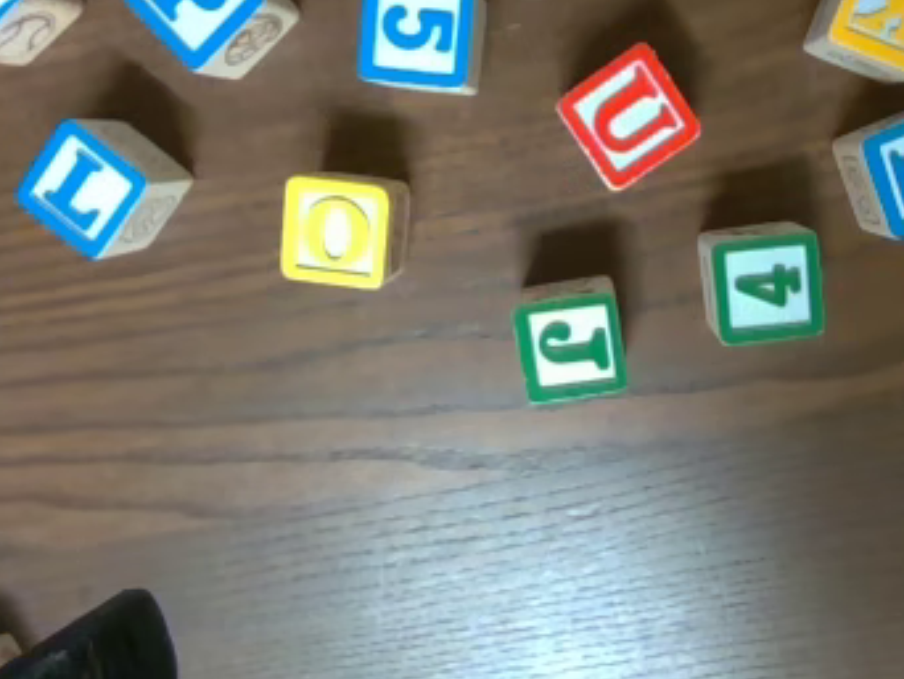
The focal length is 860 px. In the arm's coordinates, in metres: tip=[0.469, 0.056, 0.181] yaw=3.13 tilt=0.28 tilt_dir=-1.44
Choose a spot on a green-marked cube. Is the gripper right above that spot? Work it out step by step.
Green-marked cube: pixel (566, 313)
Where the gripper would land: (578, 363)
Offset right in the image ≈ -0.003 m
Offset up in the image ≈ 0.015 m
Image right, in the arm's axes = (cos(yaw), sin(yaw)) = (cos(3.13), sin(3.13)) = (-1.000, 0.012)
Image up, in the arm's axes = (-sin(yaw), cos(yaw)) = (-0.012, -1.000)
Move = offset right × image right + offset up × image up = -0.003 × (-1.000, 0.012) + 0.015 × (-0.012, -1.000) = (0.003, -0.015) m
Target = tip + move = (0.469, 0.056) + (0.003, -0.015) = (0.472, 0.041) m
Distance to move = √(0.003² + (-0.015)²) = 0.015 m
Lined up (within 0.02 m)? 0.015 < 0.02, so yes
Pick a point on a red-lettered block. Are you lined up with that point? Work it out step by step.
Red-lettered block: pixel (630, 120)
Where the gripper would land: (578, 363)
Offset right in the image ≈ 0.014 m
Offset up in the image ≈ 0.069 m
Image right, in the arm's axes = (cos(yaw), sin(yaw)) = (cos(3.13), sin(3.13)) = (-1.000, 0.012)
Image up, in the arm's axes = (-sin(yaw), cos(yaw)) = (-0.012, -1.000)
Move = offset right × image right + offset up × image up = 0.014 × (-1.000, 0.012) + 0.069 × (-0.012, -1.000) = (-0.015, -0.069) m
Target = tip + move = (0.469, 0.056) + (-0.015, -0.069) = (0.454, -0.013) m
Distance to move = √((-0.015)² + (-0.069)²) = 0.071 m
Lined up (within 0.02 m)? 0.071 ≥ 0.02, so no
